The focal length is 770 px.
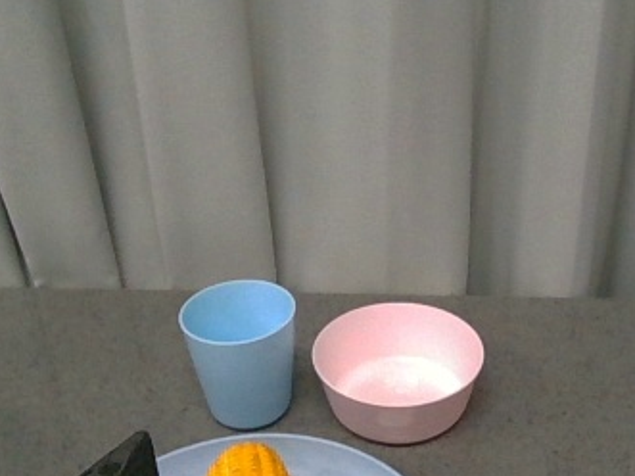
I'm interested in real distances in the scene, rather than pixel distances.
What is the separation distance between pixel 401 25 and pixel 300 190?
0.166m

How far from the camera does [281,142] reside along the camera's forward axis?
0.641 meters

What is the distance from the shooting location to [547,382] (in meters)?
0.554

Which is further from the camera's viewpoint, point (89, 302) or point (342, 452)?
point (89, 302)

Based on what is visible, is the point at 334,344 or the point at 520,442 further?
the point at 334,344

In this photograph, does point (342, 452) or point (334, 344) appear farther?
point (334, 344)

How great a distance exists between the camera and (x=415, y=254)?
65.7cm

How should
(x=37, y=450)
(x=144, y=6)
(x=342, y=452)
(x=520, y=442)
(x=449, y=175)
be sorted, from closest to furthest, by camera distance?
1. (x=342, y=452)
2. (x=520, y=442)
3. (x=37, y=450)
4. (x=144, y=6)
5. (x=449, y=175)

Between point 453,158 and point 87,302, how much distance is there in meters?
0.345

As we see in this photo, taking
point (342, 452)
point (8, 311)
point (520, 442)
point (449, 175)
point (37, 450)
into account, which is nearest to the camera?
point (342, 452)

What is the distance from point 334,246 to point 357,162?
0.087m

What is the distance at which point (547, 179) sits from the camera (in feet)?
2.042

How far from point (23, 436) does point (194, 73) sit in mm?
289

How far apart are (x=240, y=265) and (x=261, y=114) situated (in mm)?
138

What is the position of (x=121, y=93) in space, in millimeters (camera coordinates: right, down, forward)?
(-155, -116, 637)

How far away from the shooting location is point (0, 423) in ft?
1.838

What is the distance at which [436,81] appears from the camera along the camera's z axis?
0.591m

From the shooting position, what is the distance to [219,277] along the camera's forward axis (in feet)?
2.279

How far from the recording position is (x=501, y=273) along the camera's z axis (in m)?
0.685

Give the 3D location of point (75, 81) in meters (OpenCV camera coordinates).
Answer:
(-0.193, -0.125, 0.642)

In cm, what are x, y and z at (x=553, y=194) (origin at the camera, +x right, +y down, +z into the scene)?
(19.8, -3.6, 62.7)

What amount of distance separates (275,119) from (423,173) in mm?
127

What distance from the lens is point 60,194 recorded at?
2.191 feet
